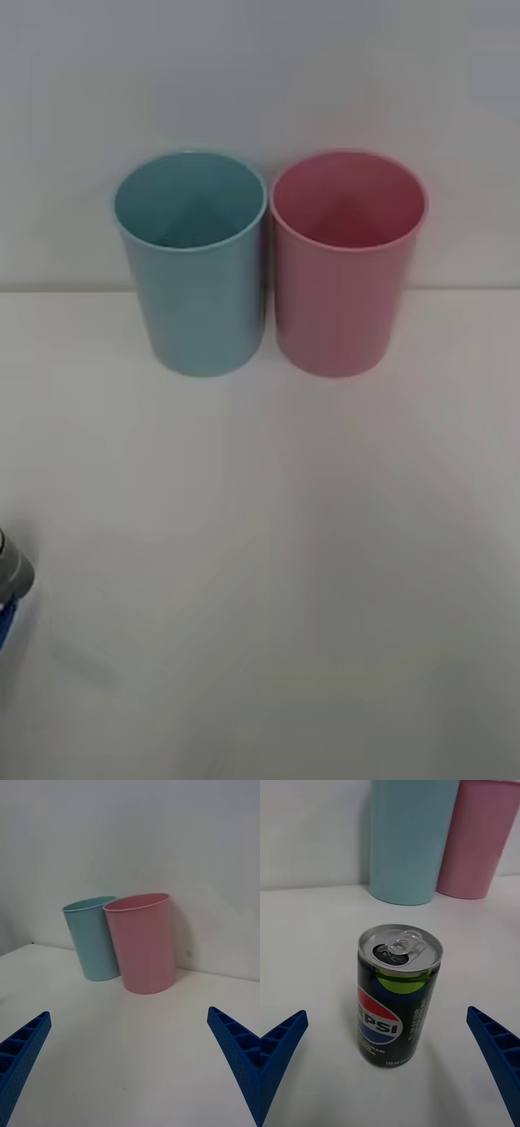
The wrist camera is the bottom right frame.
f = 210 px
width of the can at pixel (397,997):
1.9 inches
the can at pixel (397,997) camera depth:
4.8 inches
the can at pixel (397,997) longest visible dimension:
4.3 inches
